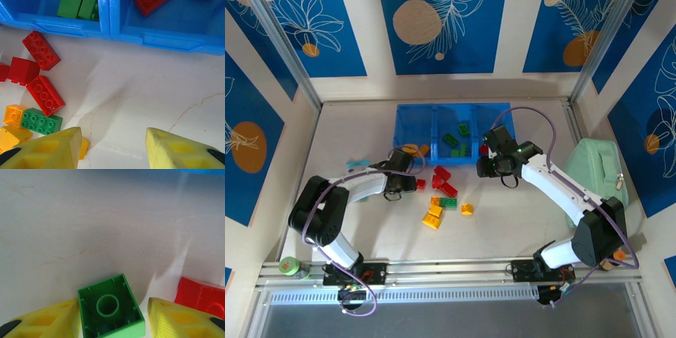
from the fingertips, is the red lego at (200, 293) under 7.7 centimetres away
Yes
